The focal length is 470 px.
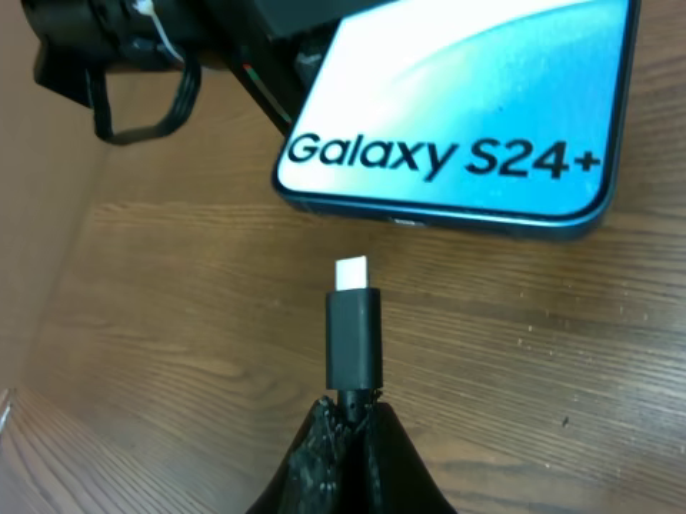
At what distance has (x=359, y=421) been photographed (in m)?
0.083

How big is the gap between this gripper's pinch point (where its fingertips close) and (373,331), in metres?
0.020

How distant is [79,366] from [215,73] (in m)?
0.432

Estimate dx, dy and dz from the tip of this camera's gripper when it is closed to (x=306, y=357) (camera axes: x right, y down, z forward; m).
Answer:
(-0.034, 0.050, 0.297)

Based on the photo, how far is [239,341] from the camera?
17.71 inches

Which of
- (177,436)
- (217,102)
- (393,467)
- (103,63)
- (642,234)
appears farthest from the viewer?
(217,102)

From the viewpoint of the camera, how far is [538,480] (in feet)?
0.858

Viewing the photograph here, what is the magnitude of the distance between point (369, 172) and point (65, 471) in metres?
0.631

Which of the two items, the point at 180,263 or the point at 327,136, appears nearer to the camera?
the point at 327,136

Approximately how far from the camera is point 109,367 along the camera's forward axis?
574mm

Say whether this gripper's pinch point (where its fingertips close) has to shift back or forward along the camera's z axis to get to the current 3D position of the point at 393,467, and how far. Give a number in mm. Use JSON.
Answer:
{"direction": "back", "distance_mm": 30}

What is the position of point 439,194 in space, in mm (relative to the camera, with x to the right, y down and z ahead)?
(20, -13, 96)

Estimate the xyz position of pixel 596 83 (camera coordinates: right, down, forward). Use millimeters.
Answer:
(52, -35, 91)

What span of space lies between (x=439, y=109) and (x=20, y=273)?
832 millimetres

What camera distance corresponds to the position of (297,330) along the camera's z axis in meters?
0.408

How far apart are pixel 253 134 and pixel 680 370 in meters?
0.462

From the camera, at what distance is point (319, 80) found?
12.6 centimetres

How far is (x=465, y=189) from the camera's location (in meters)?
0.094

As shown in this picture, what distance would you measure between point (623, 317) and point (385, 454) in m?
0.247

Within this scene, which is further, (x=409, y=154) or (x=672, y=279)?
(x=672, y=279)

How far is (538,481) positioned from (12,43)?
2.783 feet

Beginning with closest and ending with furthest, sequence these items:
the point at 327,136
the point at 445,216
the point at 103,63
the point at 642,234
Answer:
the point at 445,216
the point at 327,136
the point at 103,63
the point at 642,234

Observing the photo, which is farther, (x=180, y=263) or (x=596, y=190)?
(x=180, y=263)

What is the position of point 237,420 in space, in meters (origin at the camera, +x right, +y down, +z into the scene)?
(-0.093, 0.146, 0.419)

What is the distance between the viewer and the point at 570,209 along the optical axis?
0.084m

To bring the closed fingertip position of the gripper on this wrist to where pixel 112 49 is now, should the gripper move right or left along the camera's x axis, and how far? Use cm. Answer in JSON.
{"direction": "left", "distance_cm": 9.3}

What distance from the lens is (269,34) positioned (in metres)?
0.139
